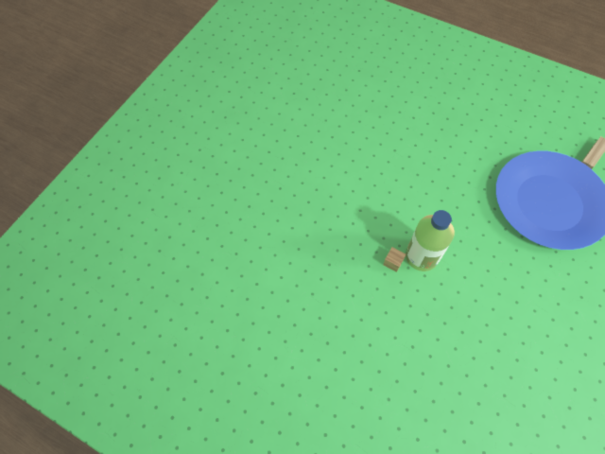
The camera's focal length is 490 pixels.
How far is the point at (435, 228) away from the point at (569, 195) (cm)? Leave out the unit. 36.4
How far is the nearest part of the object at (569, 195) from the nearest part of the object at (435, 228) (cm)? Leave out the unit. 14.2
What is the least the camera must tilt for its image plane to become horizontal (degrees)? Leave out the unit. 27
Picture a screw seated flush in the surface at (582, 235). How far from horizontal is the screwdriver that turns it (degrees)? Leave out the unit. 68
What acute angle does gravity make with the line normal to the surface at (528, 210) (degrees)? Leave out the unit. 0
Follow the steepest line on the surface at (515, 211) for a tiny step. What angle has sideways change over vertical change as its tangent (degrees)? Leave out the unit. 69
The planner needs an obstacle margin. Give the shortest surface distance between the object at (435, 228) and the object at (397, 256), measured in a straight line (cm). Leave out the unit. 0.6
